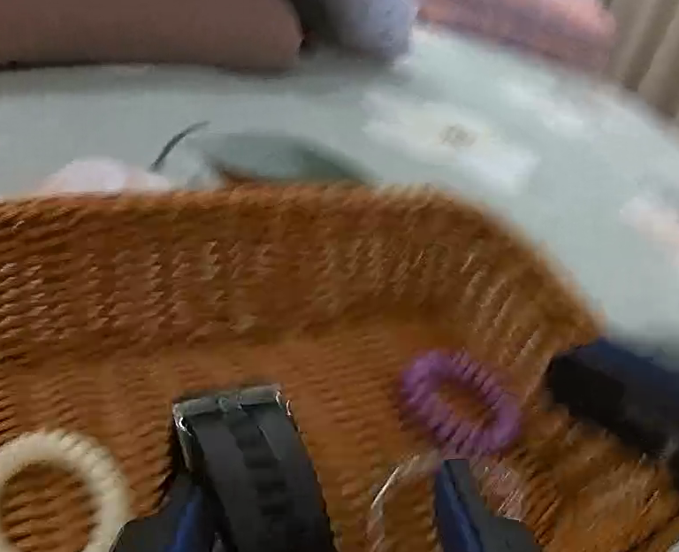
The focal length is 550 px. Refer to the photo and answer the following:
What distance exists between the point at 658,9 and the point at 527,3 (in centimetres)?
97.0

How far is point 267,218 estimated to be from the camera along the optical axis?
0.718 feet

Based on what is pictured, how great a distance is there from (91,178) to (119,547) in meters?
0.287

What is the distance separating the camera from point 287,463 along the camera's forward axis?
10.6cm

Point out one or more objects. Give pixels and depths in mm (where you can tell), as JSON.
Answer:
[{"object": "black watch", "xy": [268, 520], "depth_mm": 98}, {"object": "brown wicker basket", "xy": [6, 291], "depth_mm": 176}, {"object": "purple coil hair tie", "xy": [461, 402]}, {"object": "clear bead bracelet", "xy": [404, 502]}, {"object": "cream ring", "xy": [47, 507]}]

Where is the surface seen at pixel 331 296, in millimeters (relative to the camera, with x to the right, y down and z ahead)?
(-4, 9, 247)

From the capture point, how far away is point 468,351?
0.845 feet

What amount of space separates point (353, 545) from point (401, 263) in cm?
13.7

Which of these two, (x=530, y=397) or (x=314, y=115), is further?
(x=314, y=115)

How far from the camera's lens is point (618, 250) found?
0.443 meters

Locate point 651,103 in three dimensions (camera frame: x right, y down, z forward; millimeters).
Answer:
(1156, -668, 1733)

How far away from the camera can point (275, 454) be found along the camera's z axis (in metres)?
0.107

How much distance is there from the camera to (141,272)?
0.201 metres

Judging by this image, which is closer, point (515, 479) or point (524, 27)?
point (515, 479)

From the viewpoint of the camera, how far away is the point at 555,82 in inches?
41.98

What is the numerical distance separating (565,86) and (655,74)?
3.257 ft

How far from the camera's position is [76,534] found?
0.449 feet
